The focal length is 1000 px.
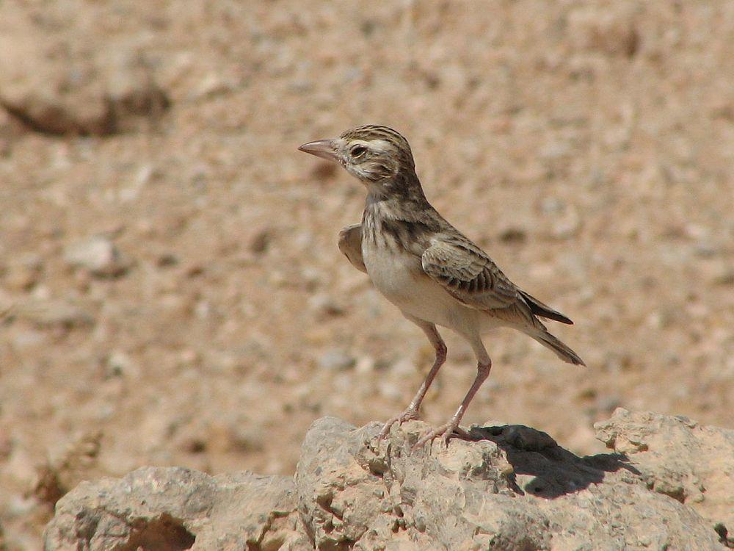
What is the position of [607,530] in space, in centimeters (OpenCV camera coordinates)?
(112, 119, 470)

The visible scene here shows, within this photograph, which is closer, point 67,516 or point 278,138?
point 67,516

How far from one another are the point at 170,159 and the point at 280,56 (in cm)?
276

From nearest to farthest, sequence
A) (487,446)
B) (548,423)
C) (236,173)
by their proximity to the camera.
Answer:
(487,446)
(548,423)
(236,173)

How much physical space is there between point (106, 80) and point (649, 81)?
7.46 m

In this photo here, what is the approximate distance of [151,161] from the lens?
12.2 meters

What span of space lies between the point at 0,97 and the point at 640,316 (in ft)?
26.0

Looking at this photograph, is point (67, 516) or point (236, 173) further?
point (236, 173)

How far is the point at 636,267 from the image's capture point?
37.3 ft

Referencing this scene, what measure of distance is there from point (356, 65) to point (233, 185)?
3.15 meters

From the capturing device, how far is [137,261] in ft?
35.8

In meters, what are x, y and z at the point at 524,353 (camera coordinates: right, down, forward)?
(1.62, 0.80, 10.35)

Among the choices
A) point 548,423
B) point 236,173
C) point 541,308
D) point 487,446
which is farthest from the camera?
point 236,173

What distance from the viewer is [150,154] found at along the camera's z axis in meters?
12.4

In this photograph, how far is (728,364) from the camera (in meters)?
10.3

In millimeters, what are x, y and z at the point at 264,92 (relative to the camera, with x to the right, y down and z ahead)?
(-1378, -2465, 13516)

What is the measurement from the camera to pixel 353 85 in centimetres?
1375

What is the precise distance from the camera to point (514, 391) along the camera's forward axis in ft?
32.3

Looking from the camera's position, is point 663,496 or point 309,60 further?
point 309,60

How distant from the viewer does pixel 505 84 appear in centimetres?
1395

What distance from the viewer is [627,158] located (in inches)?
508

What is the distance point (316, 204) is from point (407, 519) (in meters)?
7.39

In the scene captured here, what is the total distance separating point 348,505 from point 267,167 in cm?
779
